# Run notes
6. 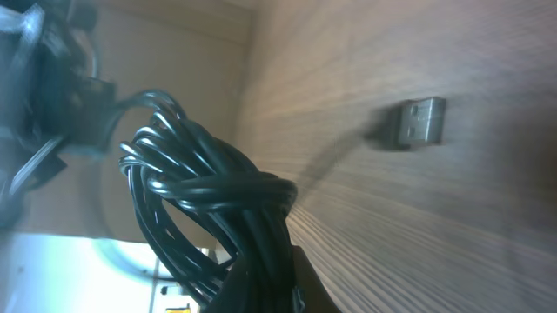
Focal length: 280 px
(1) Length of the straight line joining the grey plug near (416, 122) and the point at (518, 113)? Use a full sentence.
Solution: The 3D distance between the grey plug near (416, 122) and the point at (518, 113) comes to 6.1 centimetres.
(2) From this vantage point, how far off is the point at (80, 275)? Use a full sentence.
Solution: The depth of the point at (80, 275) is 214.3 centimetres.
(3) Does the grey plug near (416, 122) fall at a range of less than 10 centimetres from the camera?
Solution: No.
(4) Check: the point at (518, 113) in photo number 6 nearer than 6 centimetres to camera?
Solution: No.
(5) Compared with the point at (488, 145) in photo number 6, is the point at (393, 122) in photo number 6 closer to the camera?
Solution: No.
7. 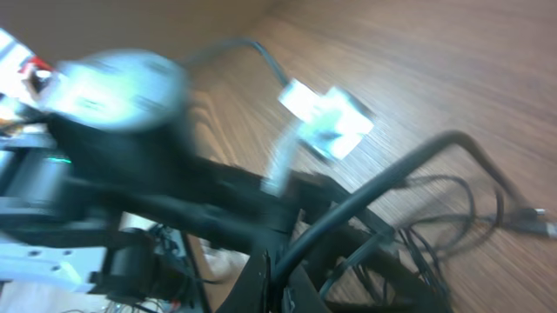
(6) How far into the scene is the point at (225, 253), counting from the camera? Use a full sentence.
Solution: The photo places the point at (225, 253) at a depth of 44.7 centimetres.
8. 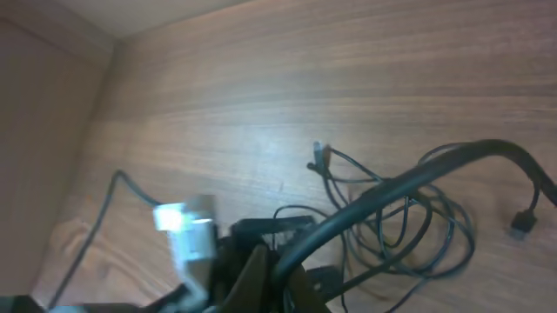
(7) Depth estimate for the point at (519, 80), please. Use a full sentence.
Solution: From the look of it, the point at (519, 80) is 30.9 centimetres from the camera.
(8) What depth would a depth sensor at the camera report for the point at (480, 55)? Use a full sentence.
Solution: Seen from the camera, the point at (480, 55) lies at a depth of 33.6 centimetres.
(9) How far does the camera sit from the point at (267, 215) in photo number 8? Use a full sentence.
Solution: Looking through the camera, the point at (267, 215) in photo number 8 is about 43.3 centimetres away.
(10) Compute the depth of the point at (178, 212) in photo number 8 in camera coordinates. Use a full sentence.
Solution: The point at (178, 212) in photo number 8 is at a depth of 20.8 centimetres.
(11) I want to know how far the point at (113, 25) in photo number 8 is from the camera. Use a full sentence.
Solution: Measured from the camera, the point at (113, 25) in photo number 8 is 80.7 centimetres away.
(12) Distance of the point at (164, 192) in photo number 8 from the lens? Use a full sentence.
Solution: The point at (164, 192) in photo number 8 lies at roughly 57.5 centimetres from the camera.
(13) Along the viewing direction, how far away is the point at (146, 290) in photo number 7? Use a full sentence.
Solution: From the lens, the point at (146, 290) in photo number 7 is about 36.3 centimetres away.
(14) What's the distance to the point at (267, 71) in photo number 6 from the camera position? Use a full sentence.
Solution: The range from the camera to the point at (267, 71) in photo number 6 is 59.4 centimetres.
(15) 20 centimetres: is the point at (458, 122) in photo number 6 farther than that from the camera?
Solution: No.
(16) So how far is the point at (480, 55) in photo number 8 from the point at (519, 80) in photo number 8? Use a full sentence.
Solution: The estimated distance from the point at (519, 80) in photo number 8 to the point at (480, 55) in photo number 8 is 5.2 centimetres.
